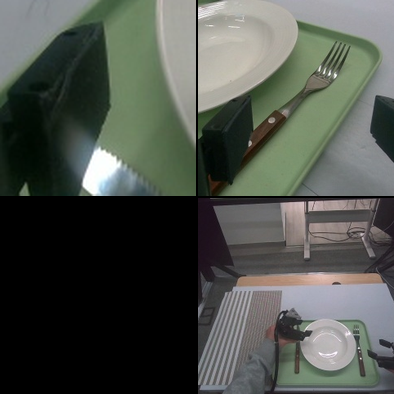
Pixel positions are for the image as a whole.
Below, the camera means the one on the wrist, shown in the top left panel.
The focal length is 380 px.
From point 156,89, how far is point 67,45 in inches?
2.80

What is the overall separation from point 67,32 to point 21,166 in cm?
3.9

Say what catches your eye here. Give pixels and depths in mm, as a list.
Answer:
- green tray [136,52]: 169 mm

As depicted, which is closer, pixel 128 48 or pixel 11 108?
pixel 11 108

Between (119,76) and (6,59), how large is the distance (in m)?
0.049

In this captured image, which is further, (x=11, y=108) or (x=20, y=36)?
(x=20, y=36)

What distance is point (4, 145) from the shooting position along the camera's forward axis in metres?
0.078

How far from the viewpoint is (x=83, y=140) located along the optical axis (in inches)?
3.78

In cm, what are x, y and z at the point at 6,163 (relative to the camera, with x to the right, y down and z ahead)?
(-1.5, 1.1, 7.2)

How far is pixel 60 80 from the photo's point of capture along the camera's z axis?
8.5cm

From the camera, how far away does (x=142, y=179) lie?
0.483 feet

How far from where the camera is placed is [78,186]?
9.4 cm

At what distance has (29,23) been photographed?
0.186m

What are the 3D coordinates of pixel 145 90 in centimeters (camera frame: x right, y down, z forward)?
(2.0, -0.3, 16.2)

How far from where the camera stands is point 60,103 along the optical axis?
0.084m

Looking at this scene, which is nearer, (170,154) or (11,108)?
(11,108)

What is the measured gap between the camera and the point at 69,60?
91mm
